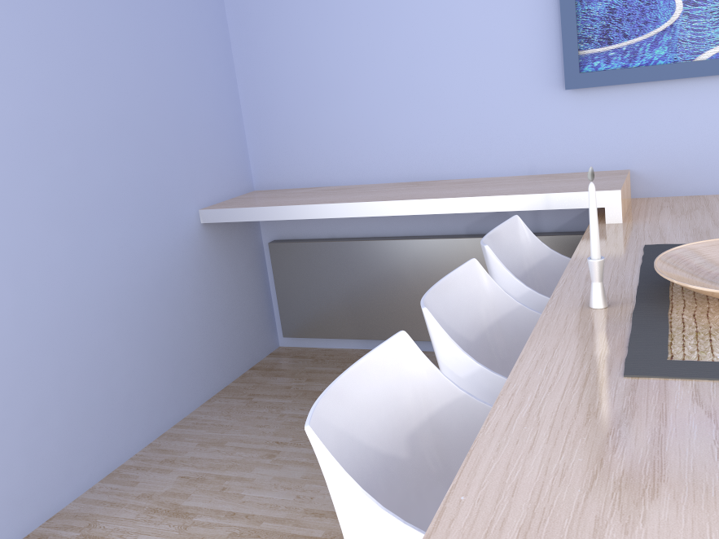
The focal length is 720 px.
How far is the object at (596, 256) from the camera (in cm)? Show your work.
Endpoints: (592, 168), (599, 309)
Actual size: about 34.0 cm
Size in pixels = sqrt((599 - 592)^2 + (309 - 168)^2) = 141 px
Depth = focal length * actual size / size in pixels = 720 * 34.0 / 141 = 173.6 cm
